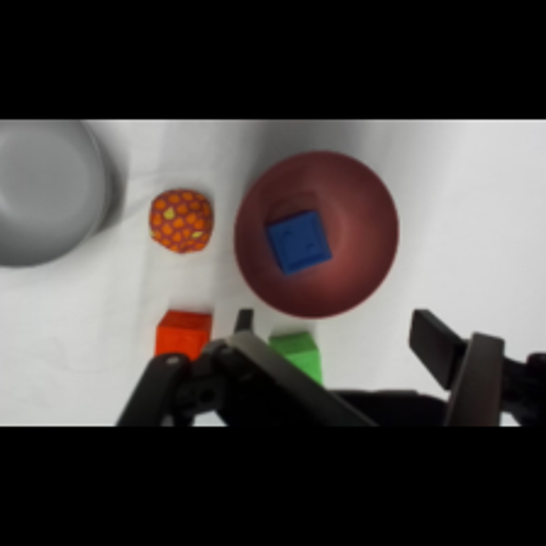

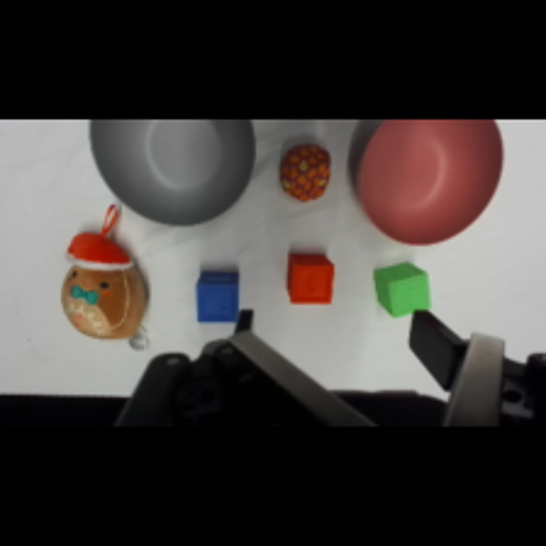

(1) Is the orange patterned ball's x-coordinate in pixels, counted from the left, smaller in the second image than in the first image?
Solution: no
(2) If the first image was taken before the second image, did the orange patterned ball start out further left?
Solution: yes
